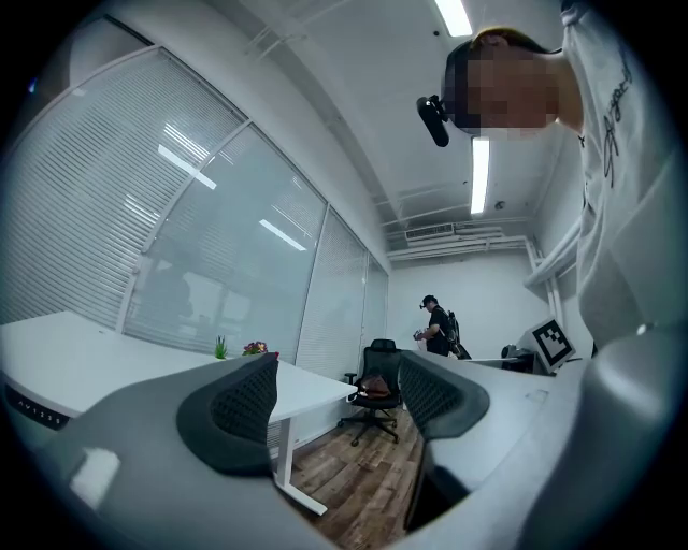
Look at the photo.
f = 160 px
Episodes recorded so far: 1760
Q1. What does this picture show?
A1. It shows a wide-angle view past two gripper fingers into a white room with a table, an office chair and two people.

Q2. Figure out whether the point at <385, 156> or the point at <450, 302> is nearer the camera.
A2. Of the point at <450, 302> and the point at <385, 156>, the shallower in depth is the point at <385, 156>.

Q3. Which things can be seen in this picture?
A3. Two people, a white table, small plants, a black office chair, a black-and-white square marker, glass partitions, ceiling lights, pipes and the dark gripper fingers.

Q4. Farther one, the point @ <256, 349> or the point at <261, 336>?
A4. Of the point @ <256, 349> and the point at <261, 336>, the more distant from the viewpoint is the point at <261, 336>.

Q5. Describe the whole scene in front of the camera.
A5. A fisheye view shows an office-like room with white walls, wood-look flooring, frosted glass partitions with blinds, and bright ceiling lights. A white table with small plants stands along the partitions, with a black office chair near its end. One person in dark clothes stands at the back, and another in a light top with a head-mounted device leans in close at the upper right, face blurred out.

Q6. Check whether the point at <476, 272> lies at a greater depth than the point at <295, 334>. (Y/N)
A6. Y

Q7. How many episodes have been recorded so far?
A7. 1760 episodes

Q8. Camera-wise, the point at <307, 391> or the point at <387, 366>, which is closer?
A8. Between the point at <387, 366> and the point at <307, 391>, the nearer to the camera turns out to be the point at <307, 391>.

